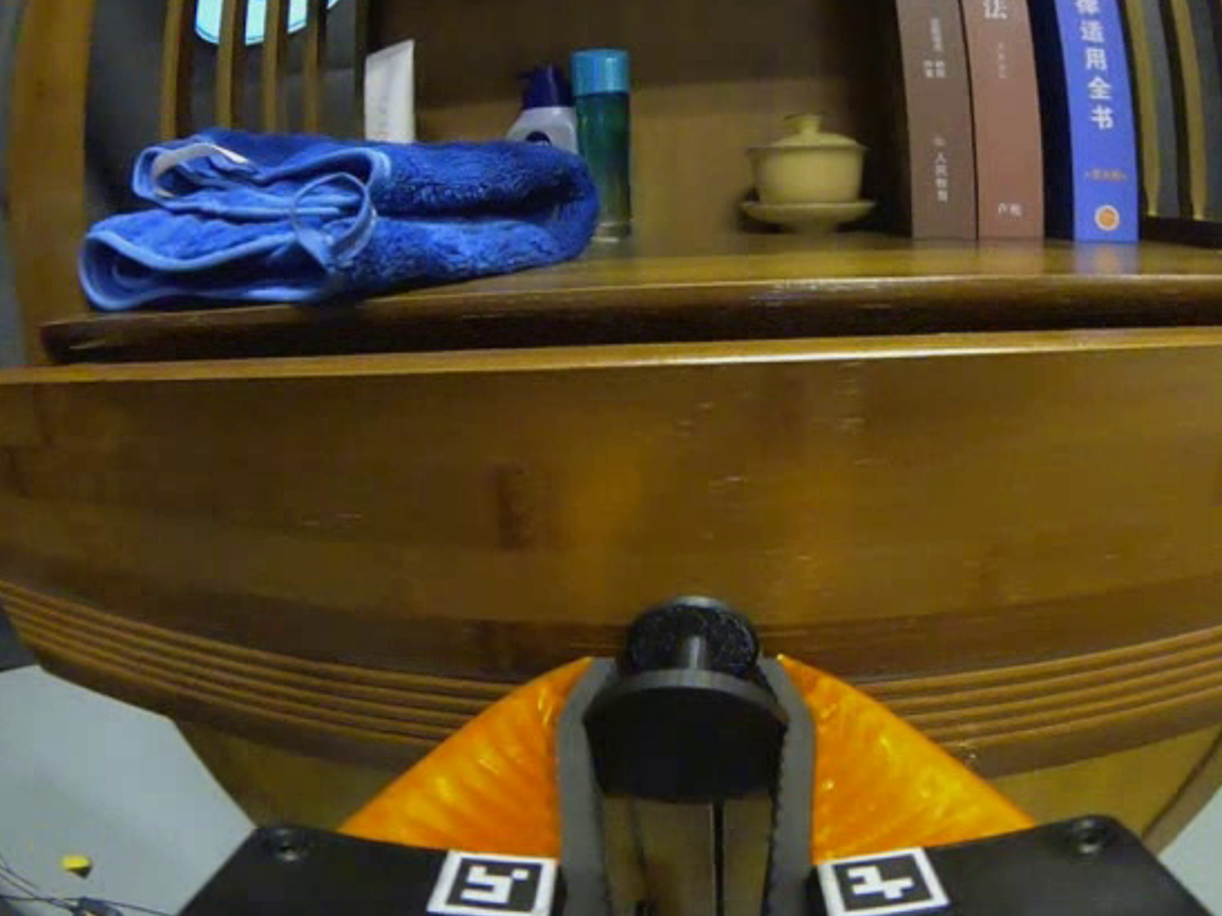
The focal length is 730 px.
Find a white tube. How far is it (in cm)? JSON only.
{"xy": [389, 90], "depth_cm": 43.3}
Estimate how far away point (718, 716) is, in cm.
11.1
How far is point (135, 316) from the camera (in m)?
0.207
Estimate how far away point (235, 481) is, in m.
0.155
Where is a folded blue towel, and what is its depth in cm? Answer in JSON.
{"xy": [331, 213], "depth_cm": 20.8}
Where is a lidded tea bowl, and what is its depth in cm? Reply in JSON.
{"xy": [807, 168], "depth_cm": 42.4}
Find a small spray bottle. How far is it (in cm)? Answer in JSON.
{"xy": [541, 112], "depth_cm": 45.9}
